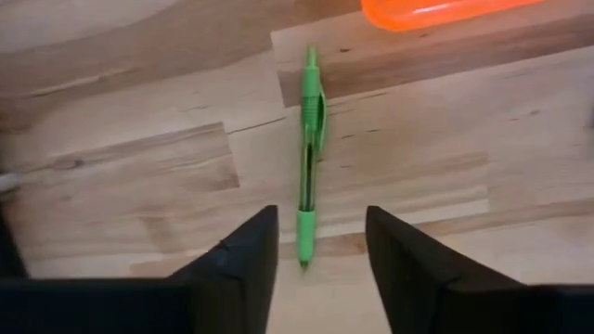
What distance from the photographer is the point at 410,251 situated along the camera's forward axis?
0.238 feet

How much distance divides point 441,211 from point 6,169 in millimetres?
295

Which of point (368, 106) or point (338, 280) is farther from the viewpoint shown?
point (338, 280)

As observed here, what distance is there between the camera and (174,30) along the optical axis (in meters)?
0.177

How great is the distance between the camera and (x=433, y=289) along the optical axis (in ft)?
0.209

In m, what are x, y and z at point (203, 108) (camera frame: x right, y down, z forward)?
(-0.059, -0.038, 0.187)

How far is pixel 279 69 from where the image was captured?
0.178 metres

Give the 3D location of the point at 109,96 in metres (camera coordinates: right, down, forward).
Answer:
(-0.120, -0.046, 0.189)

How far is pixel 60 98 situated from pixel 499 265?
0.307 m

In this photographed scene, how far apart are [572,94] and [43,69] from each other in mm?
318

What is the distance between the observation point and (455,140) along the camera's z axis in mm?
180

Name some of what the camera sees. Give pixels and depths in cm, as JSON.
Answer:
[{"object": "green pen", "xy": [309, 162], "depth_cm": 18.6}]

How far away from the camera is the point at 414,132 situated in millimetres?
180

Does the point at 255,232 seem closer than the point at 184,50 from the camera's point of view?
Yes

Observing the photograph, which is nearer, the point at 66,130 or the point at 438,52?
the point at 438,52

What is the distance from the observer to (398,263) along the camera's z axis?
0.080 meters

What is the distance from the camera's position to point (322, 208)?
19.7 cm

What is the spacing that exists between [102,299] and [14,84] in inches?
9.32
